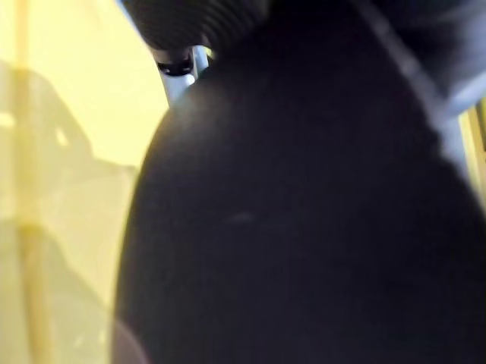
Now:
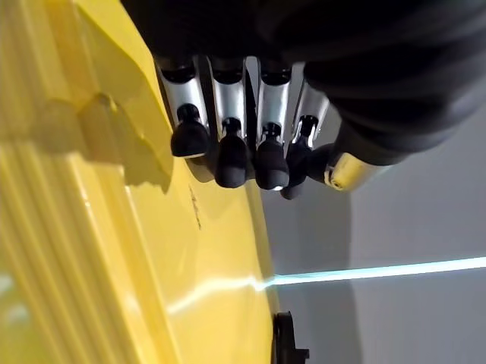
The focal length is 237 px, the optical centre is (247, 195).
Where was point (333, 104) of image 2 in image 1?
on the gripper
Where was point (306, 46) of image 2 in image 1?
on the gripper
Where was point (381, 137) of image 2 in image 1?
on the gripper
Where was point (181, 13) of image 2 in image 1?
on the gripper
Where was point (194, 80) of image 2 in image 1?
moved
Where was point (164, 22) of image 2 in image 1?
on the gripper
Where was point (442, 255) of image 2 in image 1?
out of view
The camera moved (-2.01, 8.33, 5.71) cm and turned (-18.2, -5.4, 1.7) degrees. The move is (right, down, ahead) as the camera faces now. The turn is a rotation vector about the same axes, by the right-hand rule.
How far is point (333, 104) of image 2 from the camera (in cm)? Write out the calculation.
In image 1: it moves with the camera, so can't triangulate
Depth ~ 6.8 cm
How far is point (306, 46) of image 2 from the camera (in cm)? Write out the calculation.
In image 1: it moves with the camera, so can't triangulate
Depth ~ 5.7 cm
